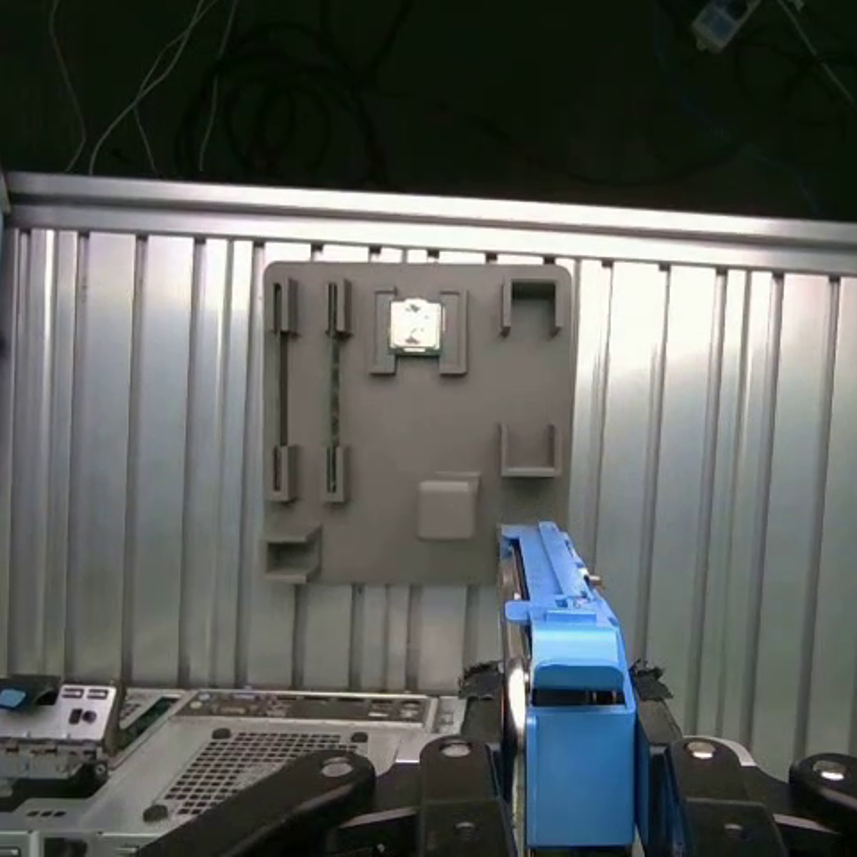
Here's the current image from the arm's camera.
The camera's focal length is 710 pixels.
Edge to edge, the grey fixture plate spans 21 cm.
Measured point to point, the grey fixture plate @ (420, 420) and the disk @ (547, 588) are 31 cm apart.
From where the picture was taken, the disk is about 17 cm away.
